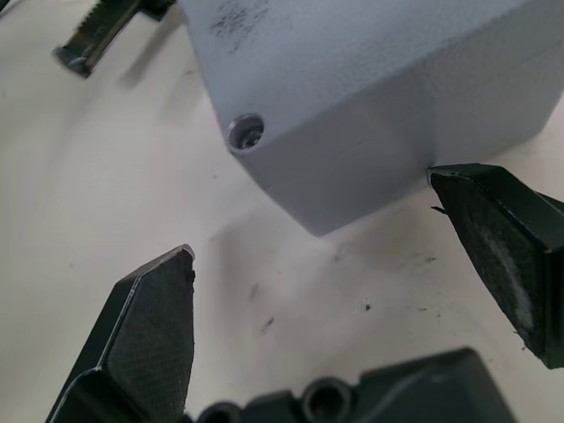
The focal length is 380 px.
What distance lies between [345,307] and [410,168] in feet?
0.14

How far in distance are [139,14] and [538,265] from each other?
0.19m

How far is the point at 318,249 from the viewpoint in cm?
11.6

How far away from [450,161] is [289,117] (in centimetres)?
6.0

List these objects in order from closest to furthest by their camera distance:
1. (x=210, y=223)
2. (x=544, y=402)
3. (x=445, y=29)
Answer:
(x=445, y=29), (x=544, y=402), (x=210, y=223)

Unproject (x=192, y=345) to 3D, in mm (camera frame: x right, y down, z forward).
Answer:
(-22, 33, 93)

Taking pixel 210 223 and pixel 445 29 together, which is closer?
pixel 445 29

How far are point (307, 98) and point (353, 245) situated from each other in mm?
60

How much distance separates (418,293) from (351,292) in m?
0.02

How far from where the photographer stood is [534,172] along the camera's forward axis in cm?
10.9

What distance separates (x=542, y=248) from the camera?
6.2 cm

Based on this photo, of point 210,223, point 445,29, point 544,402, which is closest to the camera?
point 445,29

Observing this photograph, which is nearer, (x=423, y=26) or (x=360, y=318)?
(x=423, y=26)

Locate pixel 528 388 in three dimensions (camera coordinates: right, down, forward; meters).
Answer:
(0.060, 0.043, 0.092)

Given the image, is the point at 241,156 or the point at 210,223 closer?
the point at 241,156

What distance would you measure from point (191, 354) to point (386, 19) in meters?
0.08

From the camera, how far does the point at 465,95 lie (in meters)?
0.07

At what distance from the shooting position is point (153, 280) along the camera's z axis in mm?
82

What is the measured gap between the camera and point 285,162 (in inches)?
2.89

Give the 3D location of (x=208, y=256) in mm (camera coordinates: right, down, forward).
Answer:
(-25, 15, 130)

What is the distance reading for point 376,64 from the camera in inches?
2.51

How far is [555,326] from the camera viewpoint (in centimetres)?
6.5

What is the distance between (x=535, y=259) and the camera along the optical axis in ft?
0.21
